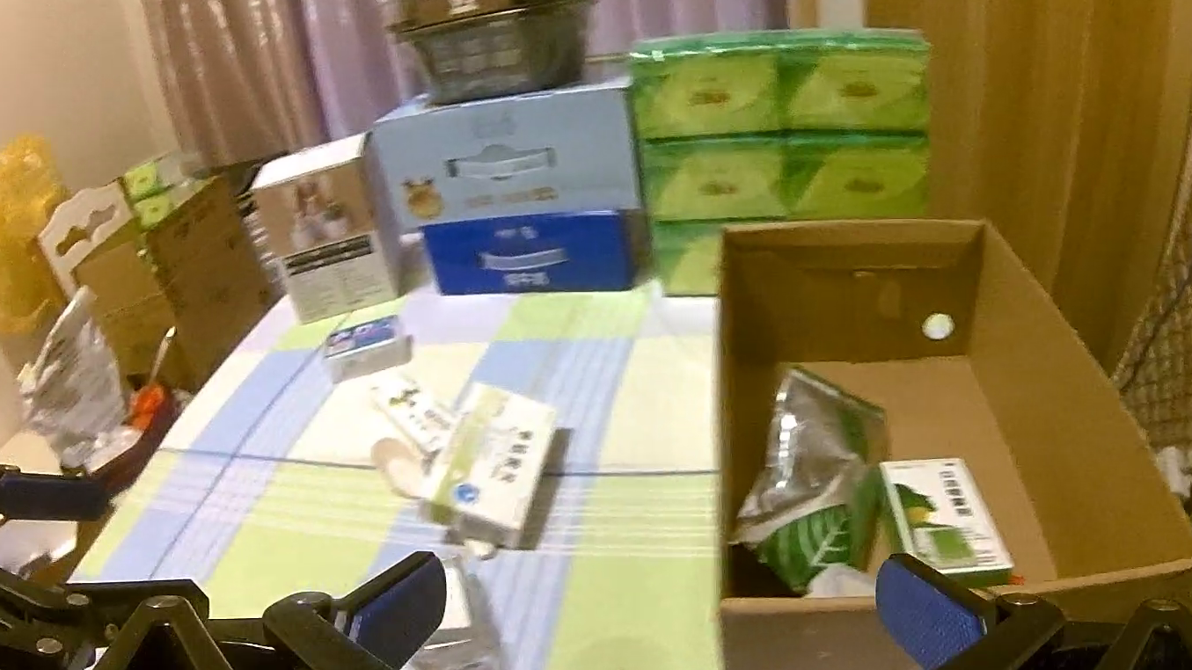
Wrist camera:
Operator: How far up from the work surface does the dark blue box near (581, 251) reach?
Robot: 7.9 centimeters
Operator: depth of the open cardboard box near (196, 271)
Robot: 117.5 centimeters
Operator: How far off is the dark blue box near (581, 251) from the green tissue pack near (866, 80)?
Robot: 33.1 centimeters
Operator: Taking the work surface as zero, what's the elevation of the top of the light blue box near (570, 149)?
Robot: 21.0 centimeters
